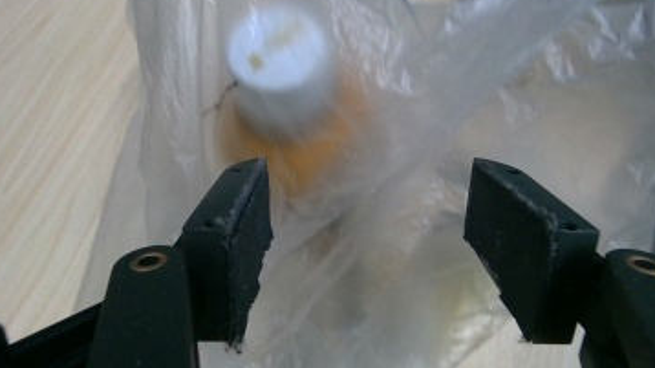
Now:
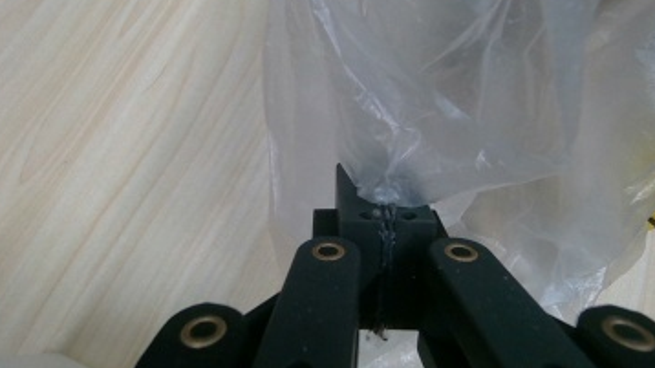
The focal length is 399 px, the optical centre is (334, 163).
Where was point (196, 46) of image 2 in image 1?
[74, 194]
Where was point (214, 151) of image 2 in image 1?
[86, 293]
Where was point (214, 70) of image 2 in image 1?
[89, 216]
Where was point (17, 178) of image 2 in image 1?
out of view
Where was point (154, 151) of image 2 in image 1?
[31, 298]
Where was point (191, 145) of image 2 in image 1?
[65, 290]
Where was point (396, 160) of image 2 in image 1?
hidden
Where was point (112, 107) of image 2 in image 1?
out of view
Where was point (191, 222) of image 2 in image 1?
hidden
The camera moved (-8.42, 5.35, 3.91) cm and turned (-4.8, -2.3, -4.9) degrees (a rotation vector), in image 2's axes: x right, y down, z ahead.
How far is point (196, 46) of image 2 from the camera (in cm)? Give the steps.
Same point in image 1: (74, 194)
Lens distortion: small
Without the rotation = (74, 194) rotated by (4.8, 2.3, 4.9) degrees = (96, 139)
Disparity in x = 96 − 196 = -100 px
Pixels from centre = 96 − 334 = -238 px
Depth = (focal length × move right − pixels from centre × move ahead) ÷ disparity = (399 × (-8.42) − (-238) × 3.91) ÷ (-100) = (-3359.58 − (-930.58)) ÷ (-100) = -2429 ÷ (-100) = 24.3 cm
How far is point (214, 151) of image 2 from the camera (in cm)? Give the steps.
Same point in image 1: (86, 293)
Lens distortion: small
Without the rotation = (86, 293) rotated by (4.8, 2.3, 4.9) degrees = (104, 235)
Disparity in x = 104 − 214 = -110 px
Pixels from centre = 104 − 334 = -230 px
Depth = (focal length × move right − pixels from centre × move ahead) ÷ disparity = (399 × (-8.42) − (-230) × 3.91) ÷ (-110) = (-3359.58 − (-899.3)) ÷ (-110) = -2460.28 ÷ (-110) = 22.4 cm
